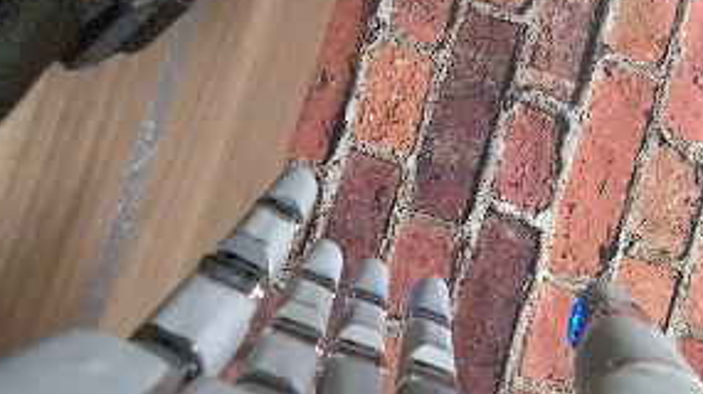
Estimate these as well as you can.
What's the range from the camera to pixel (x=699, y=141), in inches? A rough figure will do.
Depth: 20 inches.
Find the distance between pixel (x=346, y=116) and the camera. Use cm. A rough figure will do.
About 53 centimetres.
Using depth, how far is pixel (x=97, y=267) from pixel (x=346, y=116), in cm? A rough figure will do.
Roughly 33 centimetres.
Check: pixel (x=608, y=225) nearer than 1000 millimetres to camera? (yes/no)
Yes
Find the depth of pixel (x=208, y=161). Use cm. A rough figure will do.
33 centimetres.
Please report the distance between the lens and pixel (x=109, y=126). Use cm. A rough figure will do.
Pixel (x=109, y=126) sits about 22 centimetres away.
